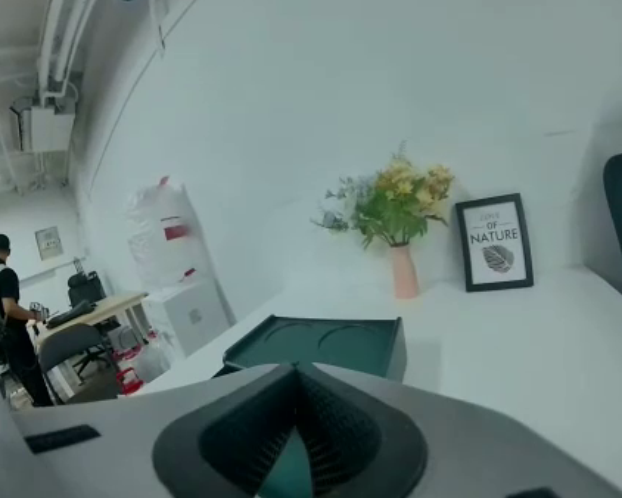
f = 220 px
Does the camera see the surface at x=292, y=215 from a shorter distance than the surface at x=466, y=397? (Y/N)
N

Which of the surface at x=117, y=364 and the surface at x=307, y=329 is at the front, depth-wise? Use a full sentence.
Looking at the surface at x=117, y=364 and the surface at x=307, y=329, the camera sits closer to the surface at x=307, y=329.

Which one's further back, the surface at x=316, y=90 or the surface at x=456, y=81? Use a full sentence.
As for the surface at x=316, y=90 and the surface at x=456, y=81, the farther away is the surface at x=316, y=90.

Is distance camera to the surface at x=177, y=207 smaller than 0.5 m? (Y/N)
N

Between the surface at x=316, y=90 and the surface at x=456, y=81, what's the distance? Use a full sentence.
The surface at x=456, y=81 lies at a distance from the surface at x=316, y=90 of about 0.363 m.

